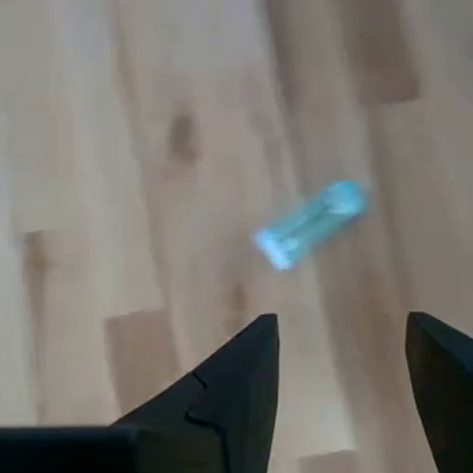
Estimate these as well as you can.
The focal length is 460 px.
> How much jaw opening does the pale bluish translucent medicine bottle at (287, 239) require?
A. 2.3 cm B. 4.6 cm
A
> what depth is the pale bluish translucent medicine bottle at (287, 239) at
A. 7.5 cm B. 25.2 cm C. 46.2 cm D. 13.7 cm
B
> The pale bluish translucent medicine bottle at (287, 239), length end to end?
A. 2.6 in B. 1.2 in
A
